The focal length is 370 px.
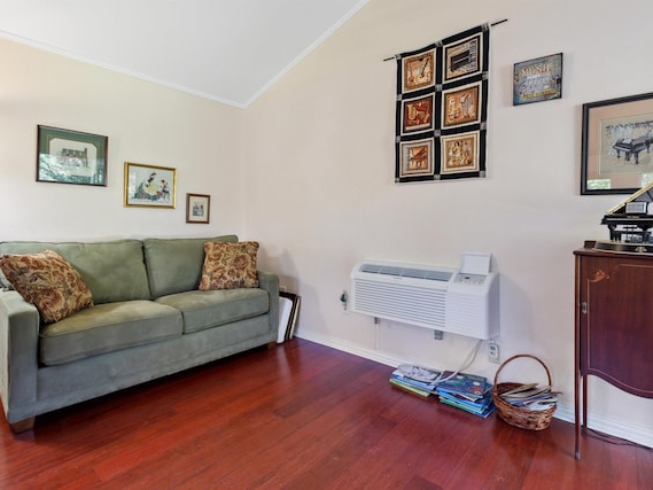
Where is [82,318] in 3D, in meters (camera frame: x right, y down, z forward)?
(-1.41, 0.43, 2.14)

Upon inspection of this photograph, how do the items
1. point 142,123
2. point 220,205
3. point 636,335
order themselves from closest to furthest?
point 636,335
point 142,123
point 220,205

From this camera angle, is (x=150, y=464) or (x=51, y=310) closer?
(x=150, y=464)

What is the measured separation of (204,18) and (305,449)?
290 centimetres

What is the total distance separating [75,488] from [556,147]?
286 centimetres

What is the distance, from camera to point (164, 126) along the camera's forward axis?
3387 mm

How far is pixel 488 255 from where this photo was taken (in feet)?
7.58

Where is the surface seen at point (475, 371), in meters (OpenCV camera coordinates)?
(0.99, 0.84, 2.41)

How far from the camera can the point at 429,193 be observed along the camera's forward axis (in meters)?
2.59

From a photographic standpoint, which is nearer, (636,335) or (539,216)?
(636,335)

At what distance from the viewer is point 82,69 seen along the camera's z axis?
113 inches

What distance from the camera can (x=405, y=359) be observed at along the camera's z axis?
108 inches

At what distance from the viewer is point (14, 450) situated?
1760mm

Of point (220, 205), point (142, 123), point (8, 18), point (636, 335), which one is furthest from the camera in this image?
point (220, 205)

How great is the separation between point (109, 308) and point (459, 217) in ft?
7.84

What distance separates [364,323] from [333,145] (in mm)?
1521

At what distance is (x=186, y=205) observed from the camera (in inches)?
141

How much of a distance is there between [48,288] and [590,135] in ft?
10.3

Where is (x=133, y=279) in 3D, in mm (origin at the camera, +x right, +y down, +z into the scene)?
(-1484, 266, 2844)

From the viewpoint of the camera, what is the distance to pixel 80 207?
2926 millimetres

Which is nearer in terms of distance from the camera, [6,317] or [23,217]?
[6,317]

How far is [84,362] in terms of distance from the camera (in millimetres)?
2081

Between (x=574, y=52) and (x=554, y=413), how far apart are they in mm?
2039
